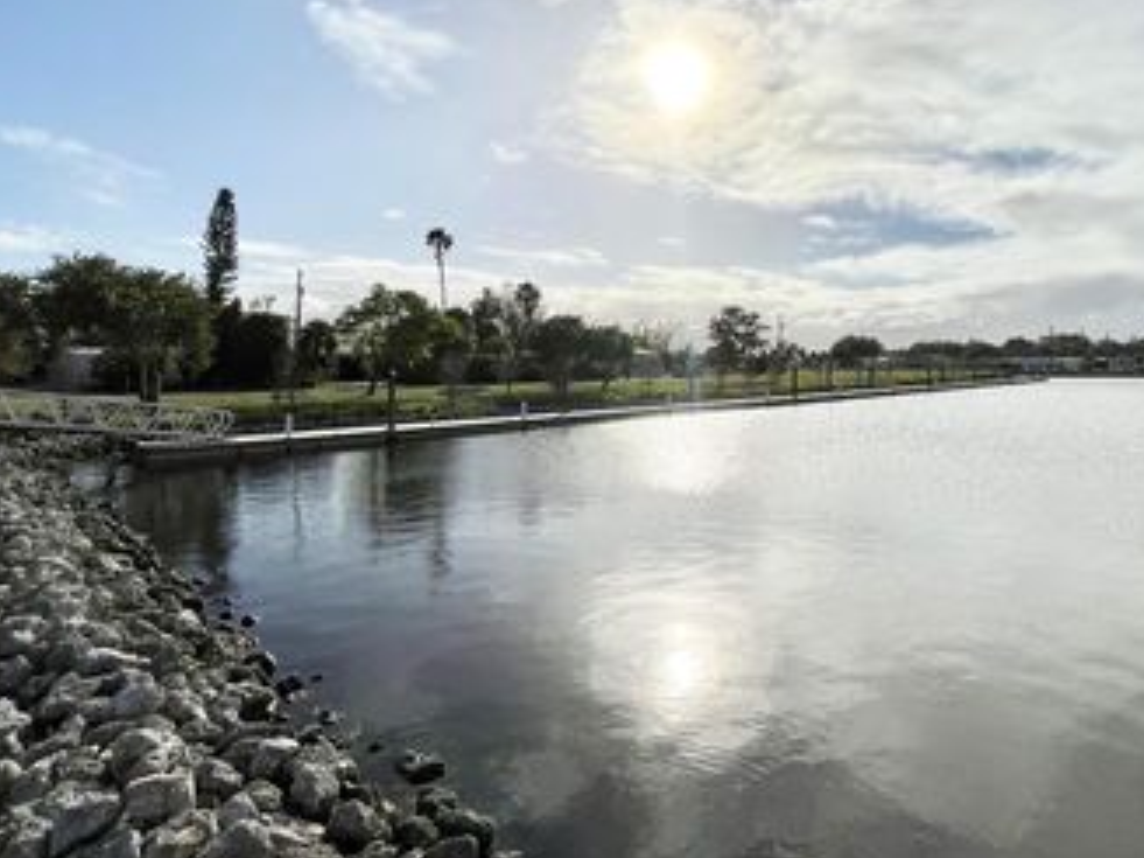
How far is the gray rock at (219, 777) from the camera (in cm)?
600.4
